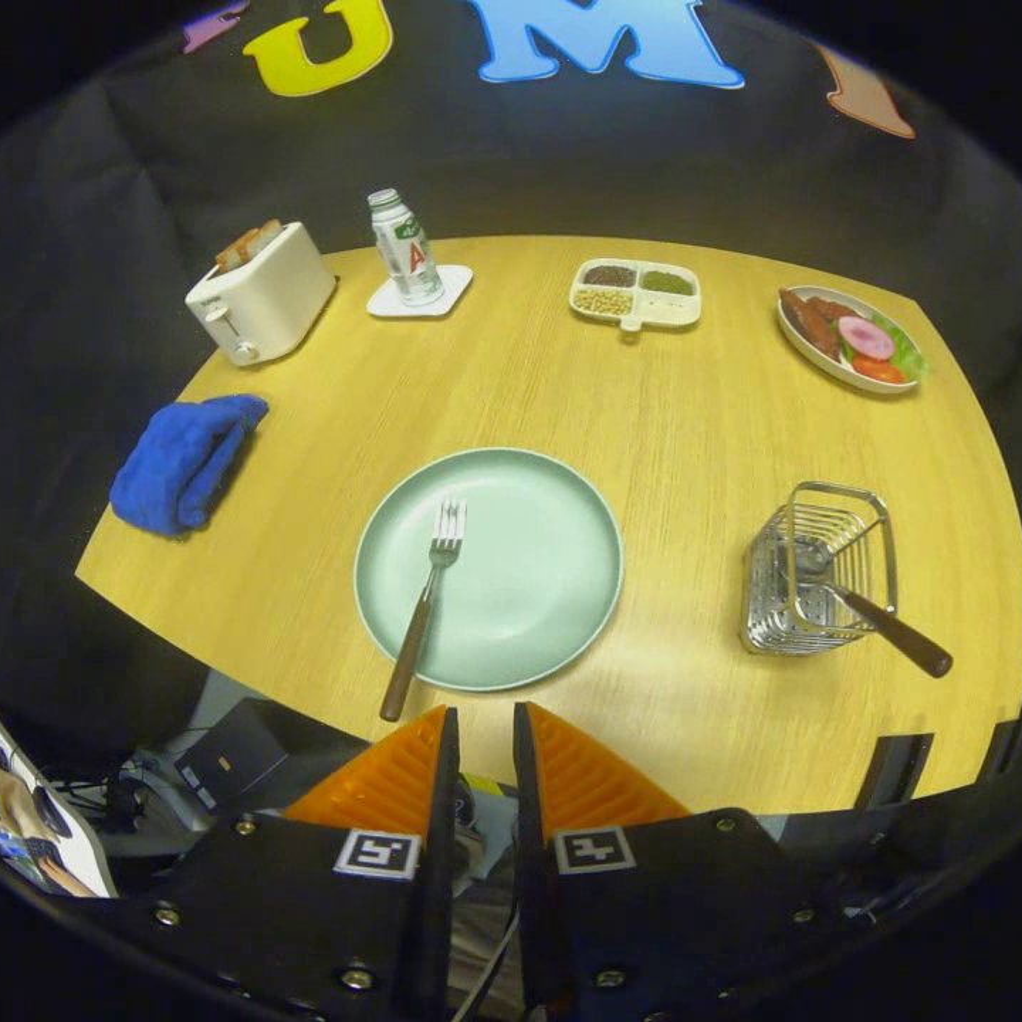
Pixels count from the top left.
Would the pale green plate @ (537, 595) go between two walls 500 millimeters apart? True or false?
True.
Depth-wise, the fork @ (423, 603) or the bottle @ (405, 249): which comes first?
The fork.
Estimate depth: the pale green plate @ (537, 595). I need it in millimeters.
341 millimeters.
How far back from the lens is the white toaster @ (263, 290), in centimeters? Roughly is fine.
49 centimeters.
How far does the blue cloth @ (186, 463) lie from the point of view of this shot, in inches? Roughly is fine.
17 inches.
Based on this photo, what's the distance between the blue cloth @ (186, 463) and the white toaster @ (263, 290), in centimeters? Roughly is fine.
29 centimeters.
